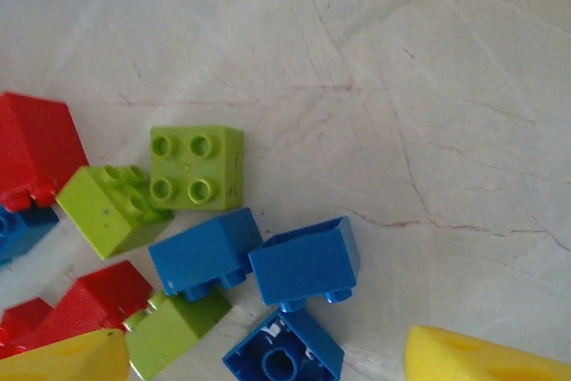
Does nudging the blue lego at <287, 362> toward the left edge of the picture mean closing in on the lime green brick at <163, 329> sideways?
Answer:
Yes
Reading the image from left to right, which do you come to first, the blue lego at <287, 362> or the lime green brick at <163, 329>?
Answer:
The lime green brick
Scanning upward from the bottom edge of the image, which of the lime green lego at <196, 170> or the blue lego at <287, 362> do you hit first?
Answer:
The blue lego
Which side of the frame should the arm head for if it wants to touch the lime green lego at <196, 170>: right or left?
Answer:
Left
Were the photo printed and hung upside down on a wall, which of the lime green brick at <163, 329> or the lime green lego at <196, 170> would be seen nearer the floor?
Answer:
The lime green lego
